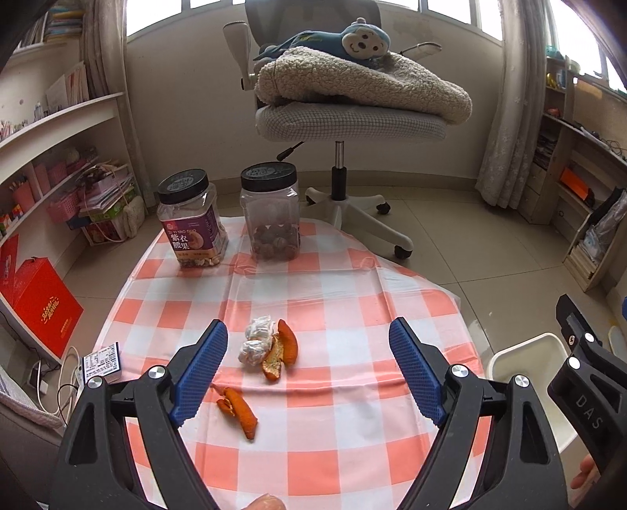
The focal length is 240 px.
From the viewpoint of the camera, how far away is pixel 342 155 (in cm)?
71.5

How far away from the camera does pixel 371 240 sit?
89.4 centimetres

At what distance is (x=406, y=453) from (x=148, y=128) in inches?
59.80

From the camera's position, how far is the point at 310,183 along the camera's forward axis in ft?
4.169

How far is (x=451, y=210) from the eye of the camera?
3.561ft

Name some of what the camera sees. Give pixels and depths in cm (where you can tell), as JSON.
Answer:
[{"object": "labelled nut jar", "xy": [192, 223], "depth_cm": 36.3}, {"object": "blue monkey toy", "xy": [352, 40]}, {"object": "office chair", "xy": [345, 117], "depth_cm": 39.7}, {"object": "fleece blanket", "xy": [364, 84], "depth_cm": 38.1}, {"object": "clear jar", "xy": [272, 214]}, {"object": "checked cloth", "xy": [313, 283], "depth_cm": 39.4}]

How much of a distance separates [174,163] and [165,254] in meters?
0.912

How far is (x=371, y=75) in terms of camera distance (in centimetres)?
37.0

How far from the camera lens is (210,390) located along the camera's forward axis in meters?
0.258

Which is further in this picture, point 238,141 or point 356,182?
point 356,182

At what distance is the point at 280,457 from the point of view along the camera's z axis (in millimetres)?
198

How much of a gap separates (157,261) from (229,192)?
905 millimetres

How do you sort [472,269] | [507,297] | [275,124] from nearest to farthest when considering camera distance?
[275,124], [507,297], [472,269]

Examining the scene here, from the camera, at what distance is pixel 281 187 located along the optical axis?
355 millimetres

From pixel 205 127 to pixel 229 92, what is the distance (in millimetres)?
214

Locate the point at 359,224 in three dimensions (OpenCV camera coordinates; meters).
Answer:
(0.173, -0.120, 0.812)

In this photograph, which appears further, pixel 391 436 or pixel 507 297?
pixel 507 297

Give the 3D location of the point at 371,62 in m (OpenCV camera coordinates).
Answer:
(0.157, -0.494, 0.440)
